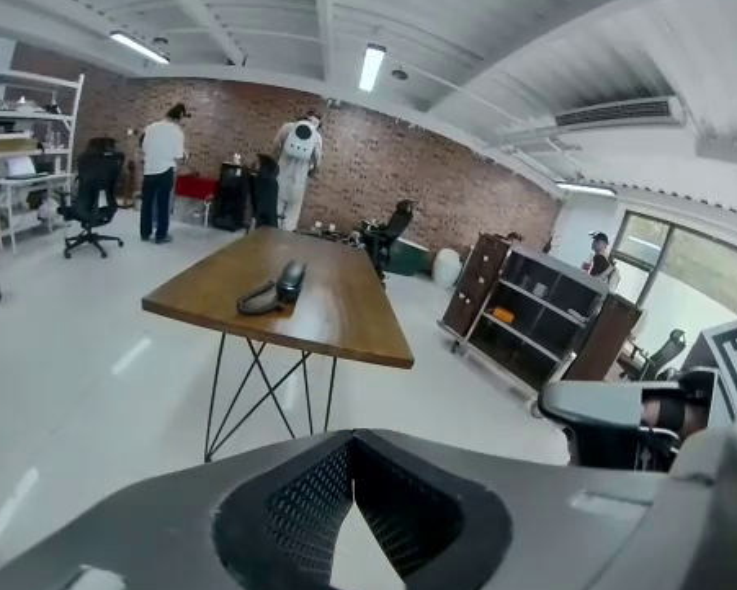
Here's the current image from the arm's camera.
i need the depth for the table located at 342,317
[centimetres]
Answer:
~55 centimeters
The point at 407,250 closer than 500 centimeters to the lens?
Answer:
Yes
Estimate the camera's range to the telephone located at 290,281. [centimetres]
Answer:
~54 centimeters
Would you say the point at 142,355 is behind the point at 500,342, depth-wise, from the camera's view?
Answer:
No
How far apart, point to point, are the point at 142,355 and the table located at 342,317 (centimetres)?
Answer:
~114 centimeters
How far is the point at 407,250 away from the telephone located at 290,281 (centimetres)?
Answer:
~323 centimeters
